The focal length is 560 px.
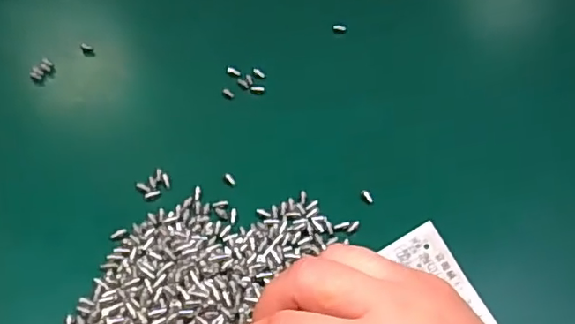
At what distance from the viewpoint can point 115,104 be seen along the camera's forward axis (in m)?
0.44

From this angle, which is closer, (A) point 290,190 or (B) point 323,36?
(A) point 290,190

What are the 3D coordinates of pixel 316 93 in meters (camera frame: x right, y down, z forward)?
(0.024, -0.052, 0.449)

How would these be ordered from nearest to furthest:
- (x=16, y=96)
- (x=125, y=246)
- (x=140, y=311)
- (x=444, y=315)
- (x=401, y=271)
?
(x=444, y=315)
(x=401, y=271)
(x=140, y=311)
(x=125, y=246)
(x=16, y=96)

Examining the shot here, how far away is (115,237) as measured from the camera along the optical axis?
1.177 ft

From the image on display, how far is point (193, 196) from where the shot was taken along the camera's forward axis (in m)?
0.38

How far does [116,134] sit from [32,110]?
0.07m

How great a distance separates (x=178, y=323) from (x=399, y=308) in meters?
0.15

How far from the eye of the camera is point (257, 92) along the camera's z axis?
0.44 meters

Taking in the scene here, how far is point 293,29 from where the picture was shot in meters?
0.49

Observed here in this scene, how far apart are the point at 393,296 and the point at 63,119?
0.32 metres

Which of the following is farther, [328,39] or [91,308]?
[328,39]

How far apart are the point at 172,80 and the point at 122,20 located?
0.299ft

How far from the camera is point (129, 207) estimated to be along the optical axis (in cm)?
37.4

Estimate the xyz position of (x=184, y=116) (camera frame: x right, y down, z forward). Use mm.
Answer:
(-74, -31, 432)

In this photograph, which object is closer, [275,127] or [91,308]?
[91,308]

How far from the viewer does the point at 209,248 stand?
0.34m

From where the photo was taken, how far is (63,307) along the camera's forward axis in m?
0.34

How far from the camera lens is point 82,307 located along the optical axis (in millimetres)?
324

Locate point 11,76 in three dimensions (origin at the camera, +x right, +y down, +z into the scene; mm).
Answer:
(-206, -61, 461)

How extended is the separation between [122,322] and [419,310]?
0.18 m

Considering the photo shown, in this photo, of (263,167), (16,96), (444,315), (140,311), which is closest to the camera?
(444,315)

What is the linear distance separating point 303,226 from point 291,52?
0.17 meters
